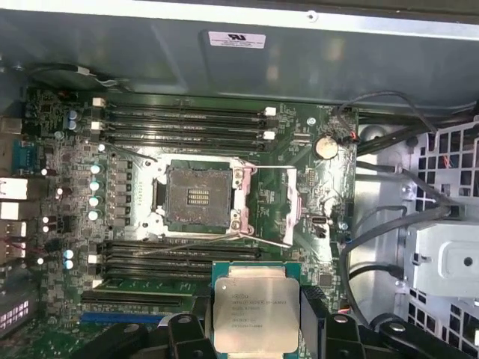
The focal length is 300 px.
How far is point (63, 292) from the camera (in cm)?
27.2
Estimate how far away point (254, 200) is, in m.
0.274
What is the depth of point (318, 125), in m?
0.274
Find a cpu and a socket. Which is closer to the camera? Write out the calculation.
Cpu: at (251, 305), depth: about 14.3 cm
Socket: at (198, 196), depth: about 26.9 cm
Compare the depths: 14.3 < 26.9
Answer: cpu
